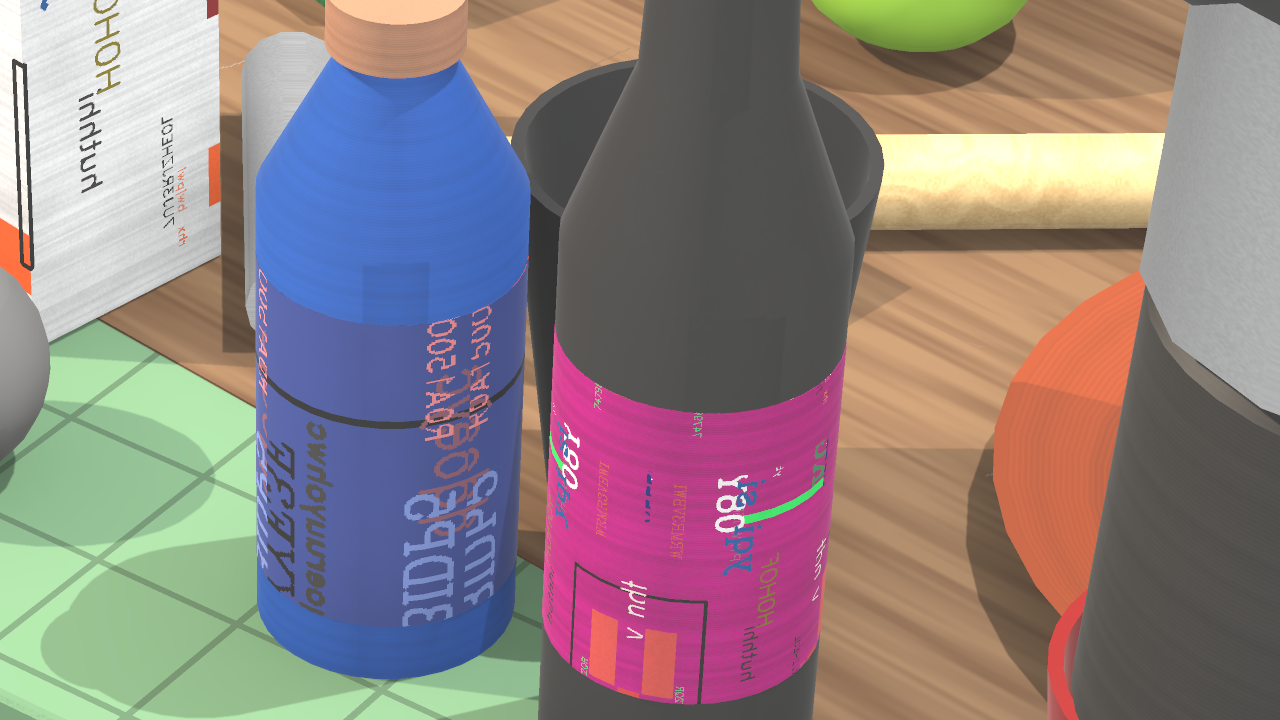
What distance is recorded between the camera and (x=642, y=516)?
34.85 inches

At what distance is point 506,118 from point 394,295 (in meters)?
0.262

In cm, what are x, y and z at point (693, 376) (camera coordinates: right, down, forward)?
(1.1, 0.3, 86.3)

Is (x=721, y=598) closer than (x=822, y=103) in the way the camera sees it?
Yes

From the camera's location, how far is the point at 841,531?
102.8 cm

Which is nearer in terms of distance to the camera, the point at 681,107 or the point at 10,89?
the point at 681,107

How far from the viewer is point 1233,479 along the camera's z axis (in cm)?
47.7

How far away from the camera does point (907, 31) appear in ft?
3.887

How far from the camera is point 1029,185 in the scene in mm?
1122

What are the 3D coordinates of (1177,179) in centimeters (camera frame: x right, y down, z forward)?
(5.9, -2.0, 47.8)

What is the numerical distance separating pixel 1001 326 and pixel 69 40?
24.7 centimetres

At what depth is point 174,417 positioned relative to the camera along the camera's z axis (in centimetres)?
105.4

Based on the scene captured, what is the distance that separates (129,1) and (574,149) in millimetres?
122

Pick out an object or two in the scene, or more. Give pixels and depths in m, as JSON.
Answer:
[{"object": "bottle", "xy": [390, 353], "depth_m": 0.925}]

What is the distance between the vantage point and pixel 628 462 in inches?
34.62

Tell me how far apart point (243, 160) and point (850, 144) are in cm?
20.3

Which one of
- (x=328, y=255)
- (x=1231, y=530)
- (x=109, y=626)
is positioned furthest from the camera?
(x=109, y=626)

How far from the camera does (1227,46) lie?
1.511 ft
